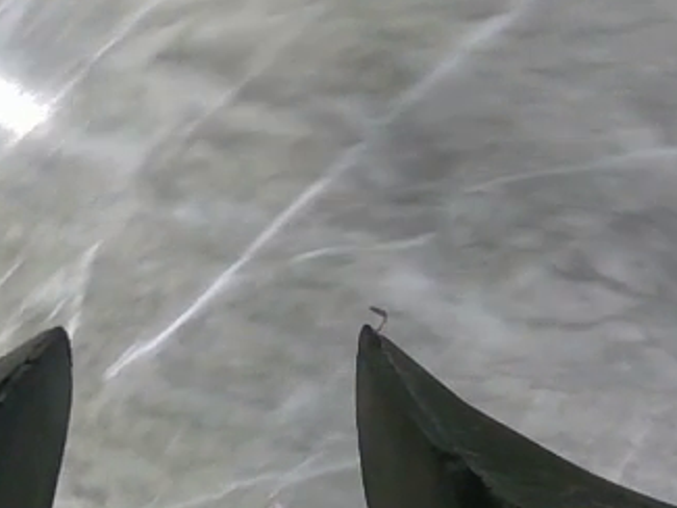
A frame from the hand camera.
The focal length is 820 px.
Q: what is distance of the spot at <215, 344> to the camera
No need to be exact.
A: 28 cm
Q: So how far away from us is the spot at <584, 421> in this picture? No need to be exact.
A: 31 cm
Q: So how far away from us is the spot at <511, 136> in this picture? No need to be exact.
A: 26 cm
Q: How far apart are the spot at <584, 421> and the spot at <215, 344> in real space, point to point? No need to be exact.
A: 14 cm
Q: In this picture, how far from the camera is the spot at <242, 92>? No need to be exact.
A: 25 cm
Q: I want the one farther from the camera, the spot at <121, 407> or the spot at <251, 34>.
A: the spot at <121, 407>
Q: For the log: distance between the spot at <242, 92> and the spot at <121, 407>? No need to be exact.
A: 12 cm
